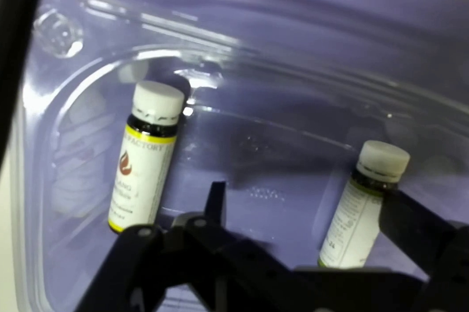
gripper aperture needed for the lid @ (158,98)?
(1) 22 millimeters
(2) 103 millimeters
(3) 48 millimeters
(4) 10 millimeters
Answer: (1) 22 millimeters
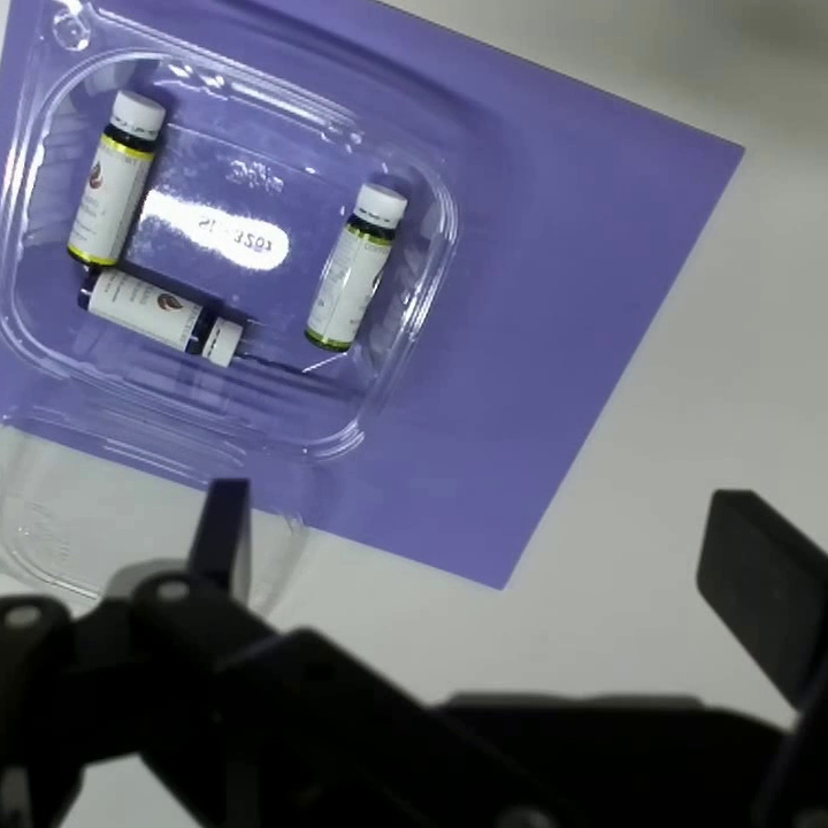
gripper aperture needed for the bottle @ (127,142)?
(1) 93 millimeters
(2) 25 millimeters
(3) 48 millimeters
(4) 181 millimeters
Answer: (2) 25 millimeters
